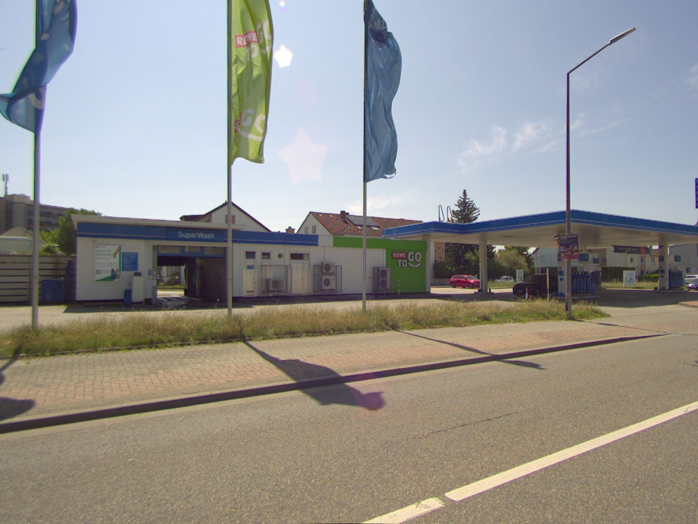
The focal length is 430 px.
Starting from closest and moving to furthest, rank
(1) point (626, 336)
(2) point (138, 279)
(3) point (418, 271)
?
(1) point (626, 336)
(2) point (138, 279)
(3) point (418, 271)

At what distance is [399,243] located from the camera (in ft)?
102

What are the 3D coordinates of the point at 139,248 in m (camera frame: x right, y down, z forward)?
(-11.02, -0.67, 22.65)

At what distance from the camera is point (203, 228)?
24.0 m

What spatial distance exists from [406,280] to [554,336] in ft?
70.3

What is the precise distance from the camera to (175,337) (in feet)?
29.0

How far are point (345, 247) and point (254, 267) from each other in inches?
253

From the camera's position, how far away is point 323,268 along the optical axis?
27.4 metres

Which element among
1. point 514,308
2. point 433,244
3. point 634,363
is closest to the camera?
point 634,363

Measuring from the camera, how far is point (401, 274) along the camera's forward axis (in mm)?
31368

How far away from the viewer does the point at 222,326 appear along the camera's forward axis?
935 centimetres

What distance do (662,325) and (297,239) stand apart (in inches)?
757

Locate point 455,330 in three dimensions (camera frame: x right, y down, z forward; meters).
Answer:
(2.67, 1.65, 10.79)

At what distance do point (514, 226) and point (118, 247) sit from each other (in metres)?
23.6

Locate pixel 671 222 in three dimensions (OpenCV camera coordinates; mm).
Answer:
(23073, -2734, 30624)

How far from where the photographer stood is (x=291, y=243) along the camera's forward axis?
88.6 feet

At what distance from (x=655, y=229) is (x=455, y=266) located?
42102 millimetres

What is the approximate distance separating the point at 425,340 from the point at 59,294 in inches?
800

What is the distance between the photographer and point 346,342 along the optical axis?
8.94m

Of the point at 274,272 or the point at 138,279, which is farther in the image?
the point at 274,272

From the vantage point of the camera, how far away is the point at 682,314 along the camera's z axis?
16110 millimetres

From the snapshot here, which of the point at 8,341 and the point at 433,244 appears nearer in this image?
the point at 8,341

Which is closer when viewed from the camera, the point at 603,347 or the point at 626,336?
the point at 603,347
